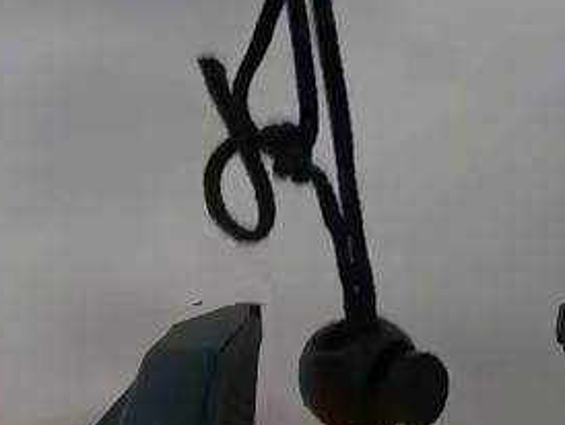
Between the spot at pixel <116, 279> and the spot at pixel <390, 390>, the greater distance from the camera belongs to the spot at pixel <116, 279>.
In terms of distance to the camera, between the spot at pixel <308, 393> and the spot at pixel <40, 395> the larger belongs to the spot at pixel <40, 395>.
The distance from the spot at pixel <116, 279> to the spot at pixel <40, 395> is 1 inch.
